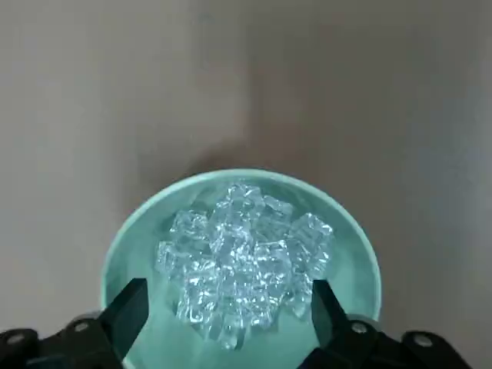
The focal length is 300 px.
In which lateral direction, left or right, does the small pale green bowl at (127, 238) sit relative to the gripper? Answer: left
